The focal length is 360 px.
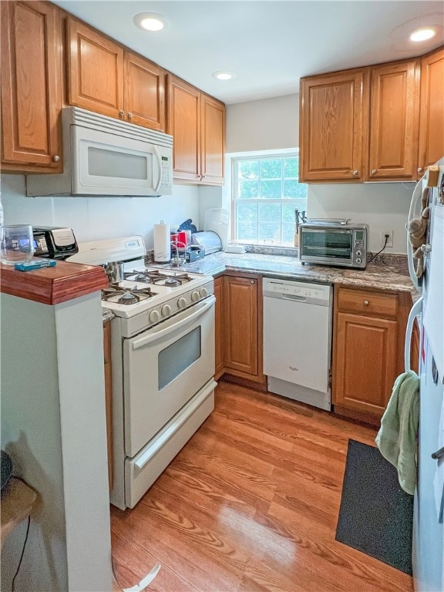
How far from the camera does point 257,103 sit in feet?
9.96

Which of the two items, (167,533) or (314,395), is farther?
(314,395)

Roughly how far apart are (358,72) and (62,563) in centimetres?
286

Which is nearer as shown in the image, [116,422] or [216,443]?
[116,422]

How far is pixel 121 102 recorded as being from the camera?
204 cm

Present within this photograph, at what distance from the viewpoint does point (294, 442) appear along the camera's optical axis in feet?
7.13

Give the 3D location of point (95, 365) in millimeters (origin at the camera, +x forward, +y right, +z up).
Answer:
(944, -332, -183)

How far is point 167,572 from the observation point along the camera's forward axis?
1.40 meters

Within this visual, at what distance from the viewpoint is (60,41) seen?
5.59ft

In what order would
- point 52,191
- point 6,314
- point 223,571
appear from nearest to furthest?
point 6,314 < point 223,571 < point 52,191

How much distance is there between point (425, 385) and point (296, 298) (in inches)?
51.9

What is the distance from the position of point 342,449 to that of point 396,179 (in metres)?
1.72

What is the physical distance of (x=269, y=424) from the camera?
2354 millimetres

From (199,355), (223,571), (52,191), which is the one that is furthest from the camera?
(199,355)

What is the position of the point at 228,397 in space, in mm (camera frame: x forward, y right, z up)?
(2682, 49, -753)

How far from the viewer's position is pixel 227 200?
3.39 m

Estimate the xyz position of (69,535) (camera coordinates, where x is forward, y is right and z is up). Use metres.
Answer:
(0.92, -0.39, -0.61)

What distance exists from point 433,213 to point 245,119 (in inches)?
95.4

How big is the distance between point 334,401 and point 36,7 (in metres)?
2.64

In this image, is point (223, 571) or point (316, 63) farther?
point (316, 63)

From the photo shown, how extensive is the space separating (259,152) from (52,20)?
186cm

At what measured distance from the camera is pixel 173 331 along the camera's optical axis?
1880mm

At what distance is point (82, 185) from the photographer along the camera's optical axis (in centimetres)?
179
